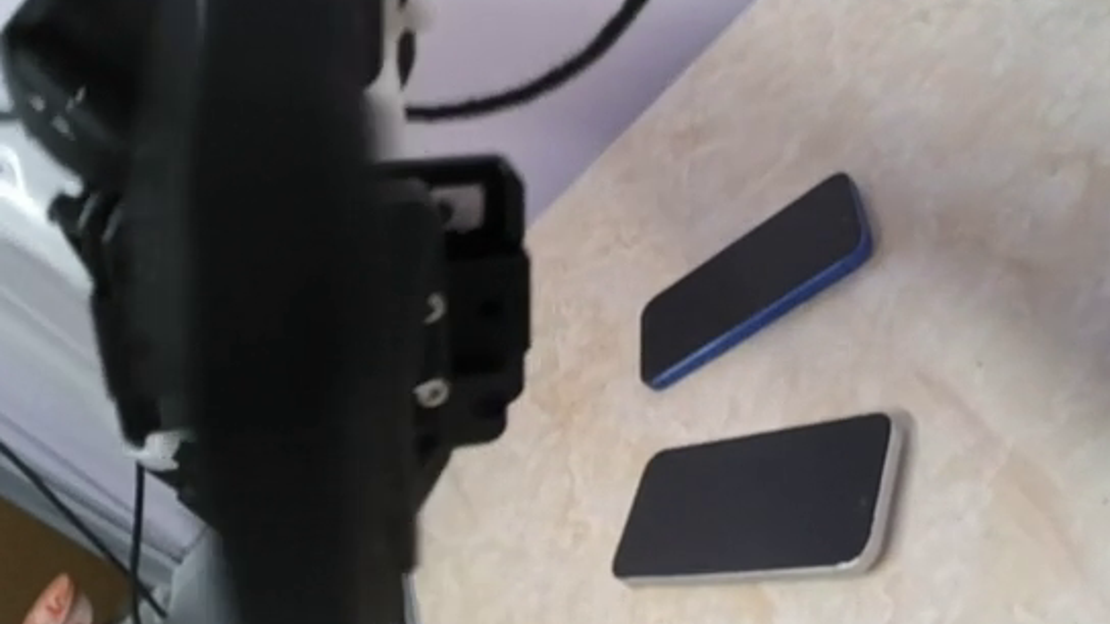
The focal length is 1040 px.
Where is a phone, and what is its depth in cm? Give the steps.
Pixel: (813, 241)
Edges: (640, 361), (864, 207)
Apparent span = sqrt((864 - 640)**2 + (361 - 207)**2) = 272 px
Physical span ~ 14.9 cm
Depth = focal length * physical span / apparent span = 1040 * 14.9 / 272 = 57.0 cm
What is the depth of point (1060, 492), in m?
0.349
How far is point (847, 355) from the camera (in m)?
0.471
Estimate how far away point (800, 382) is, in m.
0.482
